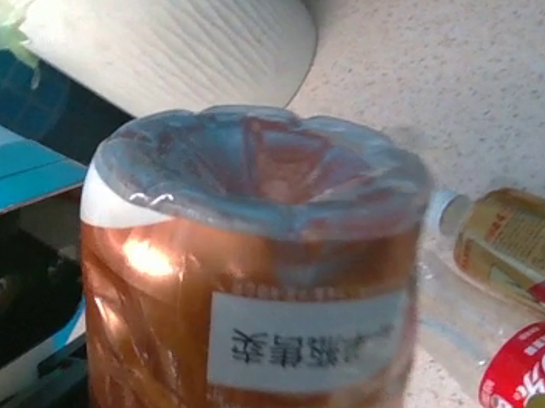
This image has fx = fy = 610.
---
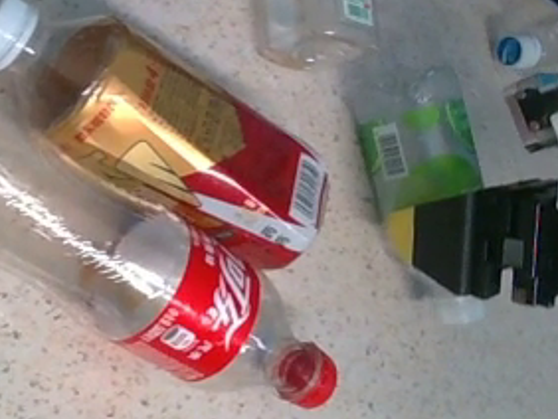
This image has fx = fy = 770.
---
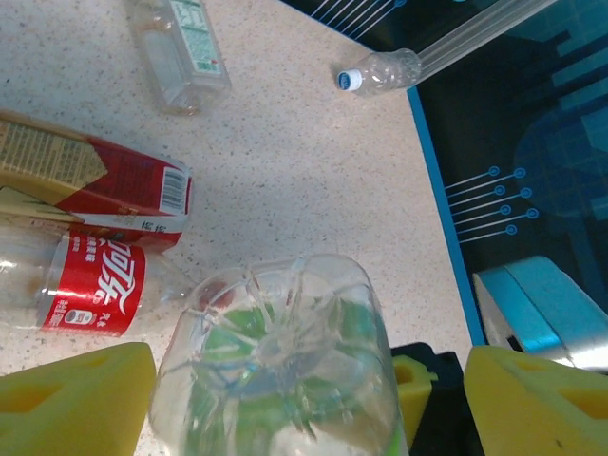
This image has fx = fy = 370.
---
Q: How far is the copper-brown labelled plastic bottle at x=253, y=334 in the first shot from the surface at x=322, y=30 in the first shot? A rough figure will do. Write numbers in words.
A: sixty-five centimetres
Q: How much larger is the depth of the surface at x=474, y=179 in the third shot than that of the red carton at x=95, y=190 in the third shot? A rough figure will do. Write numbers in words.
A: forty-six centimetres
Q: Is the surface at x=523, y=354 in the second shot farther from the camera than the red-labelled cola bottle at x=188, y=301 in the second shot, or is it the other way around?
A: the surface at x=523, y=354 in the second shot
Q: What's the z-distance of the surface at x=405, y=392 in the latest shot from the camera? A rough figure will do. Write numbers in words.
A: fifteen centimetres
